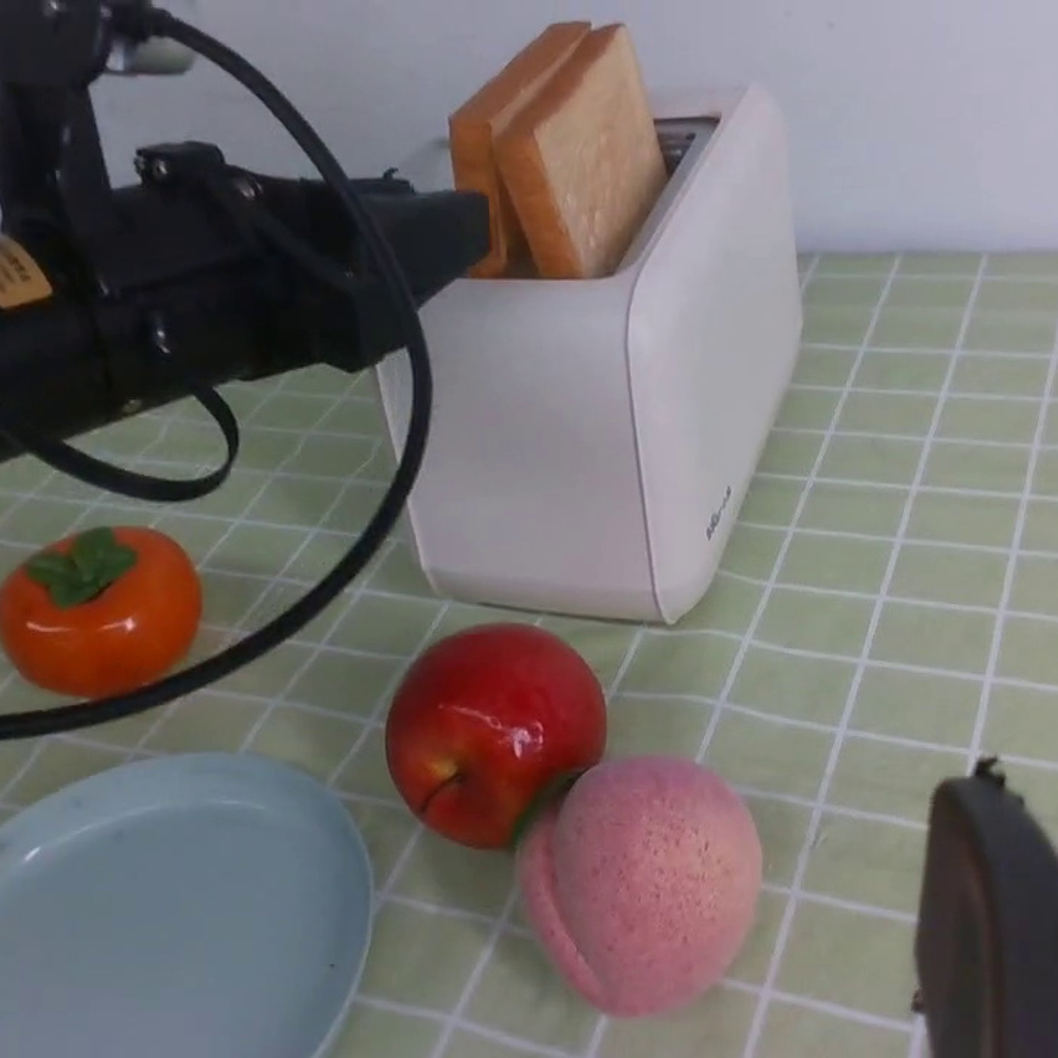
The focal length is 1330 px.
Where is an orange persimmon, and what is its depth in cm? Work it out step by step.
Pixel: (97, 609)
Edge pixels: (9, 659), (193, 567)
Size in the image = √((193 - 9)² + (659 - 567)²) = 206 px
Real size ≈ 8.9 cm
Distance from the camera = focal length × real size / size in the image = 1330 × 8.9 / 206 = 57.5 cm
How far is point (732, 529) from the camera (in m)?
0.629
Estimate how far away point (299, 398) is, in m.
0.811
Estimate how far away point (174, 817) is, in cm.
54.3
